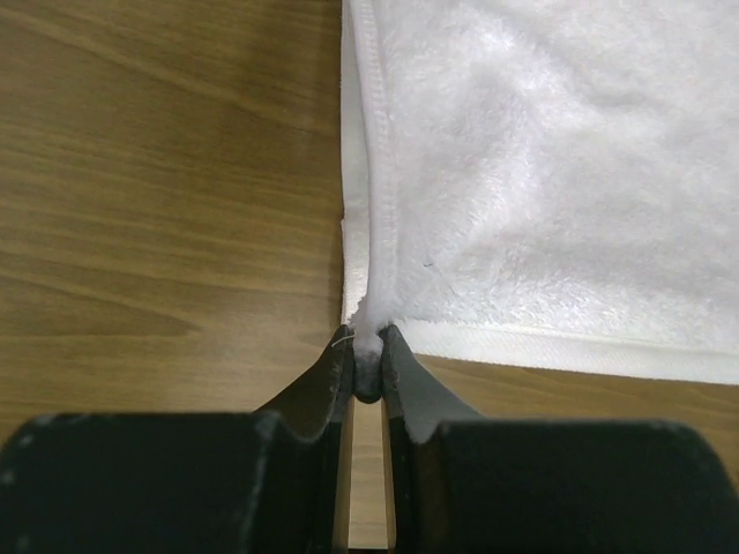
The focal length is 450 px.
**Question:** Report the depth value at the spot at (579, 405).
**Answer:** roughly 29.6 cm

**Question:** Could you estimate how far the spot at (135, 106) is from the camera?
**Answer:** roughly 19.1 cm

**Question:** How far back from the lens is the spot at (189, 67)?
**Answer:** roughly 19.3 cm

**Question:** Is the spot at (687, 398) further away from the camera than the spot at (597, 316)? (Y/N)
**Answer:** Y

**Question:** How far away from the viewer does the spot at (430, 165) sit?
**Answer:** roughly 21.7 cm

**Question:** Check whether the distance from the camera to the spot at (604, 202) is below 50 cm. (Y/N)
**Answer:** Y

